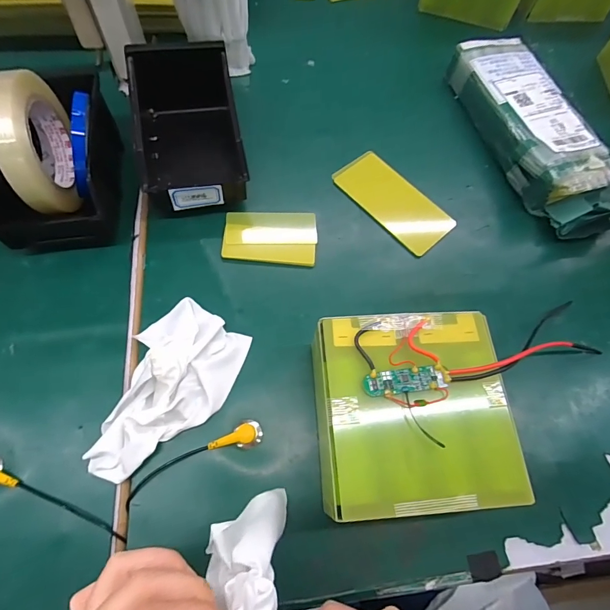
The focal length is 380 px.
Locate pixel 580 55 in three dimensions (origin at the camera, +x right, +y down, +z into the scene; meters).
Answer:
(0.431, -0.390, 0.594)

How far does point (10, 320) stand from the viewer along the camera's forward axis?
0.355 meters

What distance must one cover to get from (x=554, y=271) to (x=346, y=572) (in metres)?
0.368

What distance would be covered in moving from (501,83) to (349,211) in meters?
0.253

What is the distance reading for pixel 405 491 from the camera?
25.9cm

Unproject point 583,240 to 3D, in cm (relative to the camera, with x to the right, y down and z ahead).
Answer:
(32.0, -7.4, 43.6)

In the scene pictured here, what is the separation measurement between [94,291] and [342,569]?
1.077ft

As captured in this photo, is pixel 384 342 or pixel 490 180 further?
pixel 490 180

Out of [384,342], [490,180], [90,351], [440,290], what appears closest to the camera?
[384,342]

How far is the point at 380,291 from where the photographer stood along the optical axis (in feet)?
1.298

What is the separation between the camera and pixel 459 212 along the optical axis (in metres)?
0.442

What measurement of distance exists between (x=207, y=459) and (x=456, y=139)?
469mm

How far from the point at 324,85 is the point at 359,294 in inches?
12.35

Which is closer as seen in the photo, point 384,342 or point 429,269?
point 384,342

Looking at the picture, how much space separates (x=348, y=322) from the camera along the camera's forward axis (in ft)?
0.994

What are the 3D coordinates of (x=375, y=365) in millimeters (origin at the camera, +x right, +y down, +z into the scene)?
(53, 46, 286)

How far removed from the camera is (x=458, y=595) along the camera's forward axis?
394 mm

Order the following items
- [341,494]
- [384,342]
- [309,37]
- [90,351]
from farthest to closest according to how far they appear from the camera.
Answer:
[309,37] > [90,351] > [384,342] > [341,494]

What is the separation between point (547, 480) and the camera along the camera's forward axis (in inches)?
13.05

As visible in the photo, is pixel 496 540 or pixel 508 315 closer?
pixel 496 540

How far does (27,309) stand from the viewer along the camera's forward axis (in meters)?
0.359

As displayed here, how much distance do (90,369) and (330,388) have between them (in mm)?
219

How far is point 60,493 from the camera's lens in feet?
0.973
